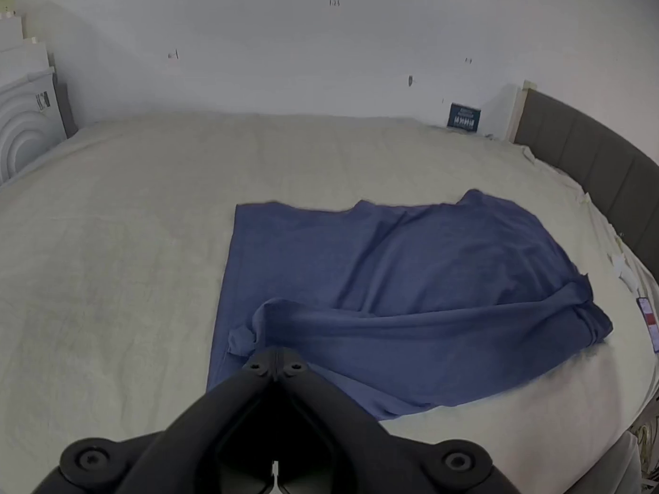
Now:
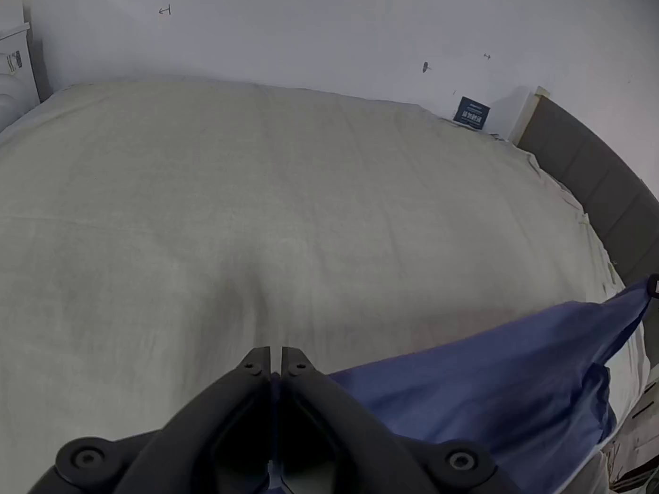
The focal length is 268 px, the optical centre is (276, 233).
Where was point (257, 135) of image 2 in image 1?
[252, 153]
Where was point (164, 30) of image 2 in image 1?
[174, 72]
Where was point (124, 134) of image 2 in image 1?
[142, 159]
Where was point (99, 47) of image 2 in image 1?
[117, 89]
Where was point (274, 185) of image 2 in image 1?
[262, 187]
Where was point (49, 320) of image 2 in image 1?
[72, 286]
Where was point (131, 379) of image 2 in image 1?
[131, 323]
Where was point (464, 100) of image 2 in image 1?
[454, 106]
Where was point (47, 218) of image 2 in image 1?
[76, 219]
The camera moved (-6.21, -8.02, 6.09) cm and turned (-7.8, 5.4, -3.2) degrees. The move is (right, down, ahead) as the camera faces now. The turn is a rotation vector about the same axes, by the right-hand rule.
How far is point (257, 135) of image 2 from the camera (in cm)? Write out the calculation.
Same point in image 1: (252, 153)
Lens distortion: small
Corrected for the turn = (252, 153) rotated by (7.8, -5.4, 3.2) degrees = (230, 108)
Shift in x = 230 - 257 = -27 px
Pixels from centre = 230 - 276 = -46 px
Depth = (focal length * move right - pixels from centre * move ahead) / shift = (268 * (-6.21) - (-46) * 6.09) / (-27) = (-1664.28 - (-280.14)) / (-27) = -1384.14 / (-27) = 51.3 cm
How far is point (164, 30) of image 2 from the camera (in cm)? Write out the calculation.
Same point in image 1: (174, 72)
Lens distortion: too large to triangulate
Estimated depth ~ 73.2 cm
